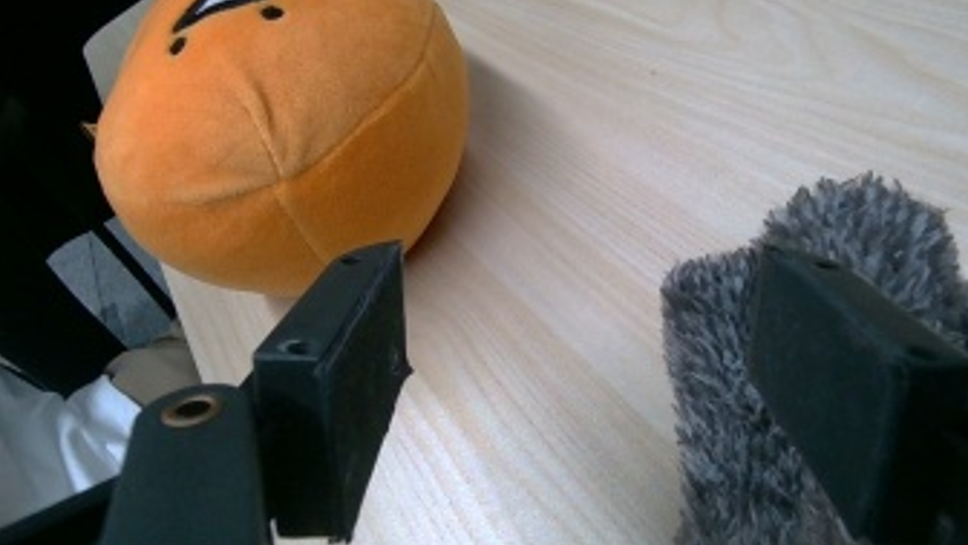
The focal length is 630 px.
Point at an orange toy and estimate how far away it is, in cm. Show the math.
Pixel: (283, 134)
Edges: (133, 40), (442, 194)
Size in pixels = sqrt((442 - 133)**2 + (194 - 40)**2) = 345 px
Physical size ~ 10.1 cm
Depth = focal length * physical size / size in pixels = 630 * 10.1 / 345 = 18.4 cm
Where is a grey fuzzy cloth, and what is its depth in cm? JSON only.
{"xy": [762, 534], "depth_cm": 10.2}
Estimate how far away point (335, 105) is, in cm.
17.4
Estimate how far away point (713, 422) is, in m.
0.116
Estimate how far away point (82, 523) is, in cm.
6.3
